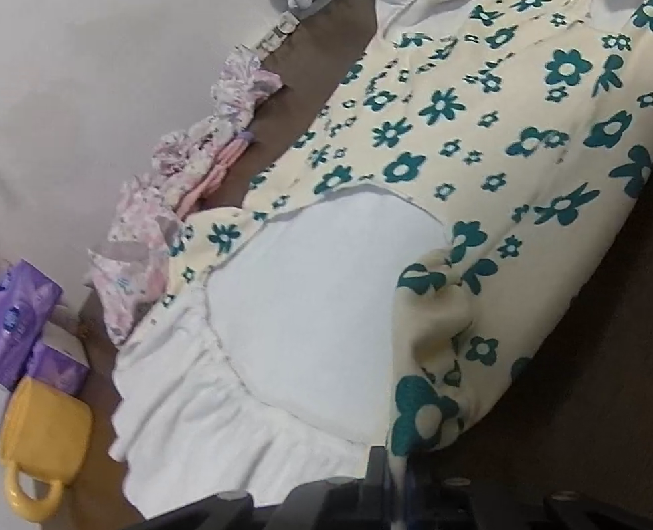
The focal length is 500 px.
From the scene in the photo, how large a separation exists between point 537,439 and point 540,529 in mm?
97

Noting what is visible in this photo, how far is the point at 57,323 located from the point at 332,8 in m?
0.608

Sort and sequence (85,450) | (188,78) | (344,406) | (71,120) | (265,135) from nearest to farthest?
(344,406) < (85,450) < (265,135) < (71,120) < (188,78)

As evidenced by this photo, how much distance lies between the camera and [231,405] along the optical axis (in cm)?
28.5

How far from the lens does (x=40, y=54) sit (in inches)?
24.35

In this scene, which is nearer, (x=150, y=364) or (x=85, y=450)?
(x=150, y=364)

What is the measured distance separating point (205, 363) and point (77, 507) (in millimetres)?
228

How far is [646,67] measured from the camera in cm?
20.9

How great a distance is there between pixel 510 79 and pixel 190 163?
0.386 metres

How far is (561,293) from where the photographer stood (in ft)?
0.550

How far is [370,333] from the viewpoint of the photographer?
24.8 centimetres

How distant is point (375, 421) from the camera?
21.4 centimetres

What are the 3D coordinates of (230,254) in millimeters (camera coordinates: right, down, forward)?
(-76, -9, 388)

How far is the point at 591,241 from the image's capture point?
0.569ft

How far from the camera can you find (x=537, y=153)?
239 millimetres

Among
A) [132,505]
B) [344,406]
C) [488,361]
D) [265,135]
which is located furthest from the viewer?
[265,135]

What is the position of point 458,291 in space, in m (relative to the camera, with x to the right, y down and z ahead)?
(0.045, 0.009, 0.164)

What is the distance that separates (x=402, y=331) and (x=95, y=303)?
0.607 meters

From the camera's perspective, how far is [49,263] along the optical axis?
69.1 cm

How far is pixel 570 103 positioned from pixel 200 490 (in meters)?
0.309

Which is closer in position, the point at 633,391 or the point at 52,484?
the point at 633,391

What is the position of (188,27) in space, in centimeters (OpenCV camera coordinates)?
(-23.6, -39.7, 73.5)

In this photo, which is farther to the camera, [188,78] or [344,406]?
[188,78]
